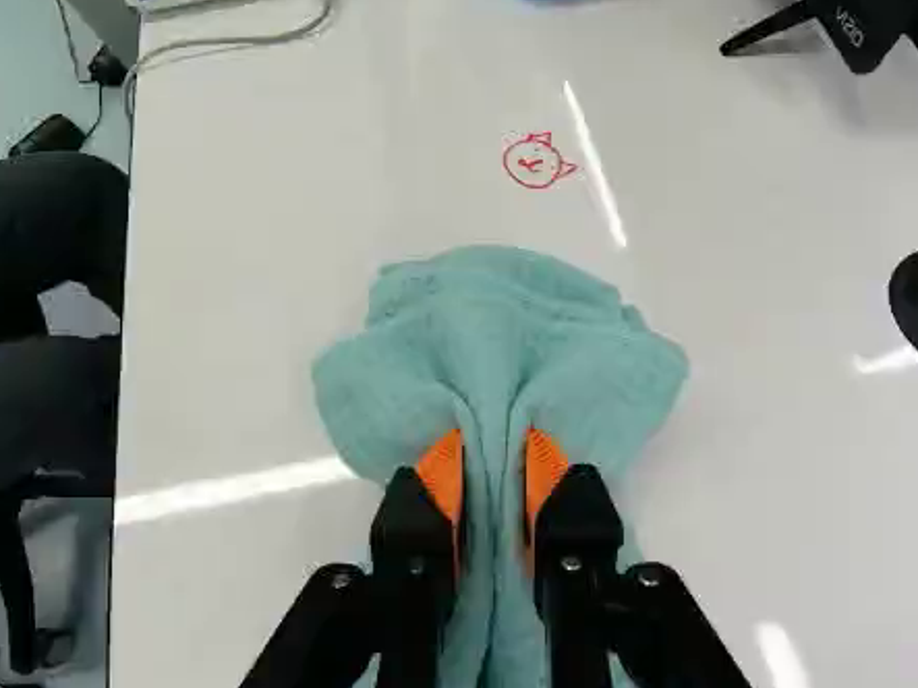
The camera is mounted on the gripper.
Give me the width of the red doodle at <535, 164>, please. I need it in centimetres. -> Probably around 3.9 centimetres.
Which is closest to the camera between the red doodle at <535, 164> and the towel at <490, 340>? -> The towel, it seems.
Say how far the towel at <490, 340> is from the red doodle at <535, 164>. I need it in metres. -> It's about 0.190 metres.
